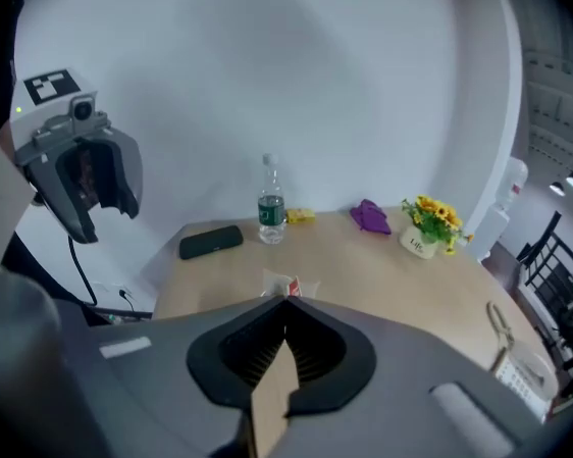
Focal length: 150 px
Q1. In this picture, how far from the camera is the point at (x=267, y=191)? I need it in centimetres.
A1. 34.8

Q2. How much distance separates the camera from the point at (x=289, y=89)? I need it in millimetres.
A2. 317

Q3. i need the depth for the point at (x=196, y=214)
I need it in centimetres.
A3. 46.7

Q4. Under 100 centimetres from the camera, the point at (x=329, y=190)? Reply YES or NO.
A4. YES

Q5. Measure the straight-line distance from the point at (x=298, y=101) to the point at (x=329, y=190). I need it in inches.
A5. 12.1

